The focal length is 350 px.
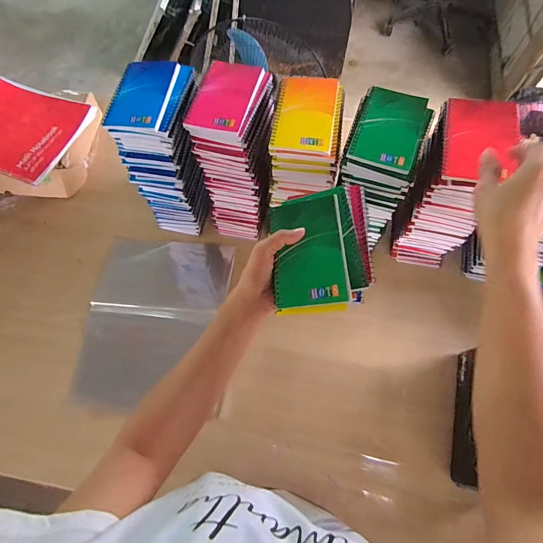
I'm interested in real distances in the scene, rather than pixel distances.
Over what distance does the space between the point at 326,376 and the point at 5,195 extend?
2.654 feet

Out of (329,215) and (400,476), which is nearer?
(329,215)

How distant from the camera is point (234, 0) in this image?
1.976m

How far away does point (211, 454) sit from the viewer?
576 millimetres

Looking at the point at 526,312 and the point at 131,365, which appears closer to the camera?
the point at 526,312

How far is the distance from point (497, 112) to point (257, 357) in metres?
0.505

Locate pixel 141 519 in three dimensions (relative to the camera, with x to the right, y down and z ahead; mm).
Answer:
(-107, 203, 289)

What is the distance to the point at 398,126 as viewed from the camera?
455 mm

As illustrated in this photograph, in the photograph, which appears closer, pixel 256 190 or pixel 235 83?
pixel 235 83

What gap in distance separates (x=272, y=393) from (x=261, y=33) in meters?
1.845

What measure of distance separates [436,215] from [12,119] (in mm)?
892

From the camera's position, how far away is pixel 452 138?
0.445 m

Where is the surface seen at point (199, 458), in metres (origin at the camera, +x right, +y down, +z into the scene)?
(-0.116, 0.301, 0.569)

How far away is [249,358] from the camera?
619mm

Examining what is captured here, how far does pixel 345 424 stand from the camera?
613 millimetres

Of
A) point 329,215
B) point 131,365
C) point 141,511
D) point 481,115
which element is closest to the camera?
point 141,511

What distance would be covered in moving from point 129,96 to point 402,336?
59.1cm

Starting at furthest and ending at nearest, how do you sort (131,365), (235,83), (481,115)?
(131,365) → (235,83) → (481,115)

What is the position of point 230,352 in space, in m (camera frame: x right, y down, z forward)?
(-0.048, 0.094, 0.409)

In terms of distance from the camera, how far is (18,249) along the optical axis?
0.763 metres

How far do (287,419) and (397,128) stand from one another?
1.615ft

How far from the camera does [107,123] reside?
0.491 meters

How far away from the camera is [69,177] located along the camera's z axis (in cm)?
76.2
